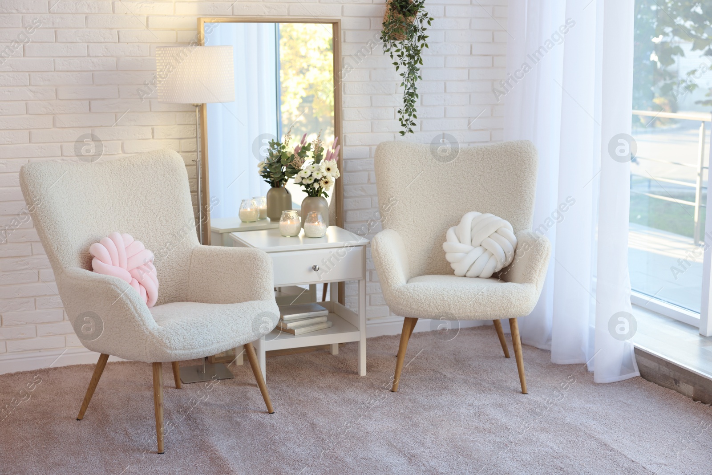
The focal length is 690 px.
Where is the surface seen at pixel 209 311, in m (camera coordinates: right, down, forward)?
(-0.49, 0.25, 2.30)

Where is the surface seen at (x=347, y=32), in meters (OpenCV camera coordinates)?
(-0.04, -0.93, 3.12)

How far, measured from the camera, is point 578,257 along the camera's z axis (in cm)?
292

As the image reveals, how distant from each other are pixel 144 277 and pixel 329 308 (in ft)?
3.11

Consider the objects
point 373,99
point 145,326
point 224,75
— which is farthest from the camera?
point 373,99

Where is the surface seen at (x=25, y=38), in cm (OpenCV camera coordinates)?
(-130, -79, 271)

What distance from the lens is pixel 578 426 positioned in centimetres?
233

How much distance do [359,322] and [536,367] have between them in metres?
0.78

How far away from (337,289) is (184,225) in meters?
0.83

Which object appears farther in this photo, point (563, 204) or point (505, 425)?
point (563, 204)

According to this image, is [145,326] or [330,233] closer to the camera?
[145,326]

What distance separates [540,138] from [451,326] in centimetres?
101

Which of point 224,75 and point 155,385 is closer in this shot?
point 155,385

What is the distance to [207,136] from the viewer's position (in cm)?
292

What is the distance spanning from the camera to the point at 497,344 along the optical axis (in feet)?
10.5

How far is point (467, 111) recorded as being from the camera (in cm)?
338

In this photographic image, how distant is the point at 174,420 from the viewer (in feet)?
7.92

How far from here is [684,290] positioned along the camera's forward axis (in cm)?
321

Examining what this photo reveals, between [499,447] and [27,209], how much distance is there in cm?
200

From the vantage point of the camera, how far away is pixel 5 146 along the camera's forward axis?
2748mm

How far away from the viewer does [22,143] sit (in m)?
2.77

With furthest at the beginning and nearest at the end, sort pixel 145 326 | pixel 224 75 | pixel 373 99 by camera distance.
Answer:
pixel 373 99 > pixel 224 75 > pixel 145 326

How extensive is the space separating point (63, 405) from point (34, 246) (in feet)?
2.30
